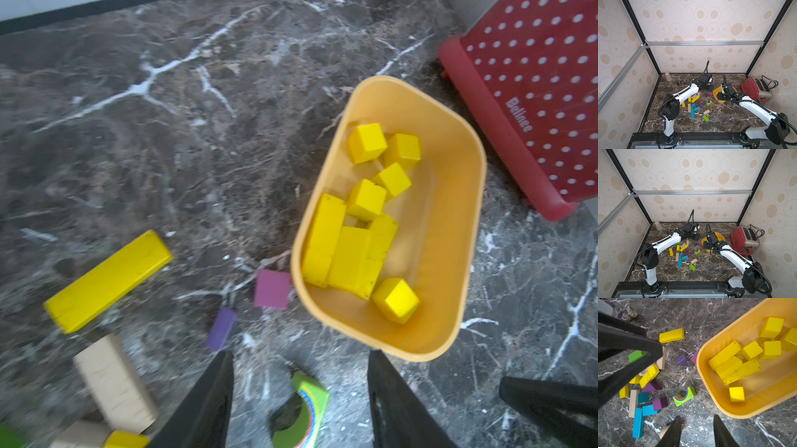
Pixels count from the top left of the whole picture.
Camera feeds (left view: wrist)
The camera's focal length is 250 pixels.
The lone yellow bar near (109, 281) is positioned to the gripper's left.
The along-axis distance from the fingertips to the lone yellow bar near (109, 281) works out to 10.5 cm.
